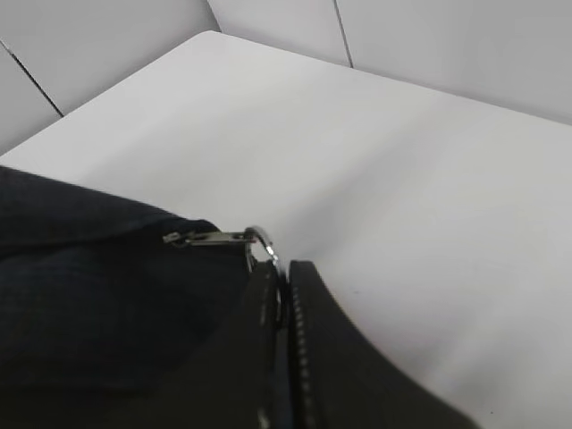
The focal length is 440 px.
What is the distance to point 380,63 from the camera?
0.47 m

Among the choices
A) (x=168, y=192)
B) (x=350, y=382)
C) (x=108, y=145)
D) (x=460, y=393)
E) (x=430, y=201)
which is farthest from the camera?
(x=108, y=145)

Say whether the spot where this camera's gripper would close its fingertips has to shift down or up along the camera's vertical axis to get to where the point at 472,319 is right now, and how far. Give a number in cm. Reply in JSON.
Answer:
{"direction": "down", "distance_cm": 4.4}

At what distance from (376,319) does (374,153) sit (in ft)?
0.53

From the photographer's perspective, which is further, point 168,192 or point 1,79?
point 1,79

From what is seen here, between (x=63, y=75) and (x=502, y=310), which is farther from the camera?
(x=63, y=75)

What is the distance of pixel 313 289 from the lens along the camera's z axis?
0.10m

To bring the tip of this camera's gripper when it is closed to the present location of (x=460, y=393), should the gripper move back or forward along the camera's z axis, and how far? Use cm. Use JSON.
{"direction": "forward", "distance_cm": 10.8}

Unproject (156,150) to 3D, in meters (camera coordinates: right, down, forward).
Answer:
(-0.160, -0.058, 0.537)

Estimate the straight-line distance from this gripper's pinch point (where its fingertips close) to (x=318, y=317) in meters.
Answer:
0.04

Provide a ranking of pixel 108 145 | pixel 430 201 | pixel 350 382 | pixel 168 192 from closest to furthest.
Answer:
pixel 350 382 < pixel 430 201 < pixel 168 192 < pixel 108 145

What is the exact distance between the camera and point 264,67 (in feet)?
2.00

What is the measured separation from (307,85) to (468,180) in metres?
0.26

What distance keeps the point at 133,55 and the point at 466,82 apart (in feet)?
2.02

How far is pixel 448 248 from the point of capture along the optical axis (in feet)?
0.95

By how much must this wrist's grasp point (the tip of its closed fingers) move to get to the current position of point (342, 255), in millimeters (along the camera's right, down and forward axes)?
(41, 16, 197)

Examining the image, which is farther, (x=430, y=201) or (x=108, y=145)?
(x=108, y=145)

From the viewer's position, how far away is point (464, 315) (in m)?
0.26

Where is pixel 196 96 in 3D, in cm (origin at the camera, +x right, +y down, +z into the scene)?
(-12.9, -14.2, 61.8)

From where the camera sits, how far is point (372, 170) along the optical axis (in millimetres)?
371

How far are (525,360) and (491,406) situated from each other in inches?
1.17

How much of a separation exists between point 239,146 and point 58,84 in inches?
17.95

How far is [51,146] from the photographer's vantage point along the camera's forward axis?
0.67m

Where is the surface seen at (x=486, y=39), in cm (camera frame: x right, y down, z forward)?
(15.5, -12.4, 34.6)

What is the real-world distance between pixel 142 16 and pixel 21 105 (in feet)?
0.83

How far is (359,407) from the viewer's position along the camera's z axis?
0.195 ft

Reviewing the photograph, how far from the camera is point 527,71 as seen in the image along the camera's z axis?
0.34 meters
